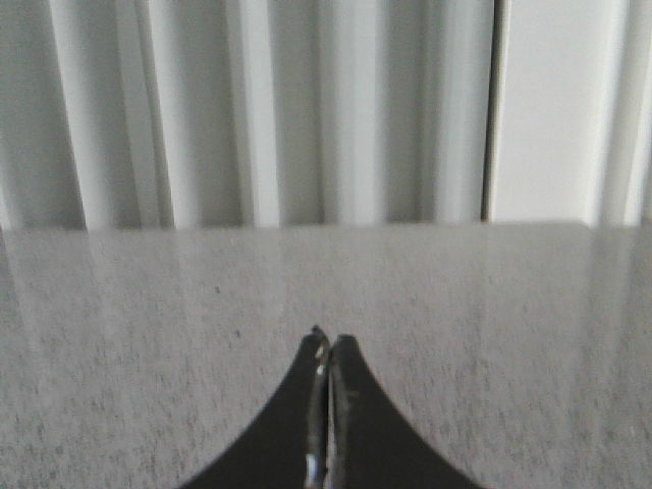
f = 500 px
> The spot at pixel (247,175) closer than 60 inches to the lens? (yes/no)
Yes
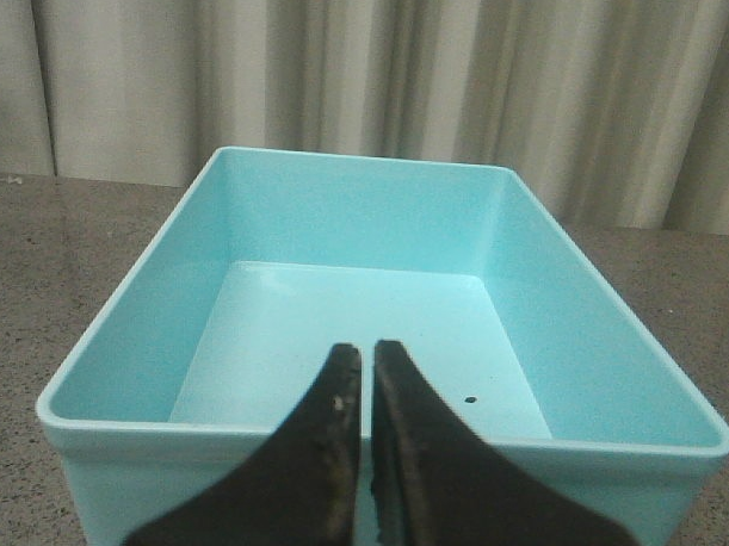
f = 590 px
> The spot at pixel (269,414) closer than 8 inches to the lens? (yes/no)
No
